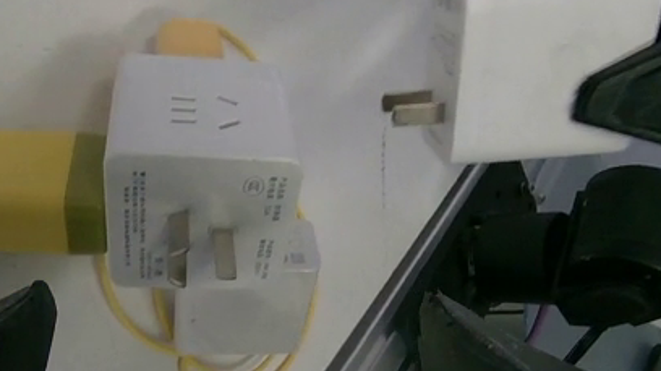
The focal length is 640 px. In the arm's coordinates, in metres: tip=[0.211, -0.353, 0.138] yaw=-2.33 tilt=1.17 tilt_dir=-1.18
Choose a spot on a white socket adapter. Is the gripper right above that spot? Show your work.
White socket adapter: at (524, 31)
Going straight down, the gripper lands at: (16, 302)
Error right in the picture ≈ 0.063 m
Error up in the picture ≈ 0.074 m
Picture right, in the arm's axes = (cos(yaw), sin(yaw)) = (cos(-2.33), sin(-2.33)) = (-0.688, -0.725)
Picture up, in the arm's axes = (-sin(yaw), cos(yaw)) = (0.725, -0.688)
Move = error right × picture right + error up × picture up = 0.063 × (-0.688, -0.725) + 0.074 × (0.725, -0.688) = (0.010, -0.097) m
Target = tip + move = (0.211, -0.353) + (0.010, -0.097) = (0.221, -0.450) m
Length of the move = √(0.010² + (-0.097)²) = 0.098 m
Lined up (within 0.02 m)? 0.098 ≥ 0.02, so no
